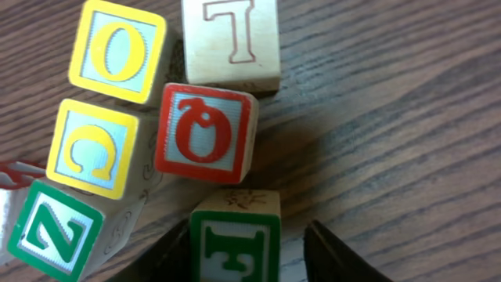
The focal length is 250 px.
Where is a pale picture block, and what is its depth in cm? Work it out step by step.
Location: (236, 218)
Edge pixels: (190, 235), (279, 235)
Apparent size = 279 - 190 = 89 px
Physical size: about 2.8 cm
Depth = focal length * physical size / apparent size = 250 * 2.8 / 89 = 7.9 cm
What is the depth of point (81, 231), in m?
0.09
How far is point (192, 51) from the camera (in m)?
0.08
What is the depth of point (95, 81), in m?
0.09
